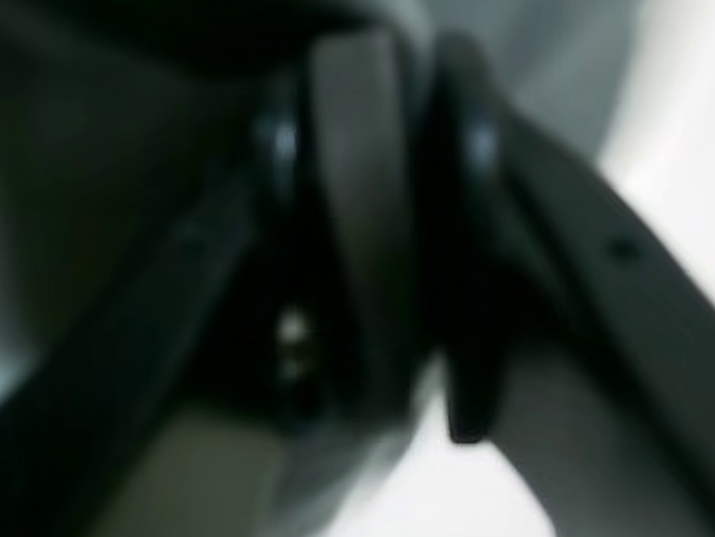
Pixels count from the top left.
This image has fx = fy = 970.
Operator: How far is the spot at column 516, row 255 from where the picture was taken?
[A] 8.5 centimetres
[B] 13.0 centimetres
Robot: A
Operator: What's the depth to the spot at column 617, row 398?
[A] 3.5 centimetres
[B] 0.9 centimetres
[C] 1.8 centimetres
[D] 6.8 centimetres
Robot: D
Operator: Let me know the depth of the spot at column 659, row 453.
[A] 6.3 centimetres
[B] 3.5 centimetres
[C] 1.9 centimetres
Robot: A
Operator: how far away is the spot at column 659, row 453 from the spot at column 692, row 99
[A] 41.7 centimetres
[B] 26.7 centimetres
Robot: B
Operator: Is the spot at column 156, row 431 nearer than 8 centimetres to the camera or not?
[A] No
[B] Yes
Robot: B
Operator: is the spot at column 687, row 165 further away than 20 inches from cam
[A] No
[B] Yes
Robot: A
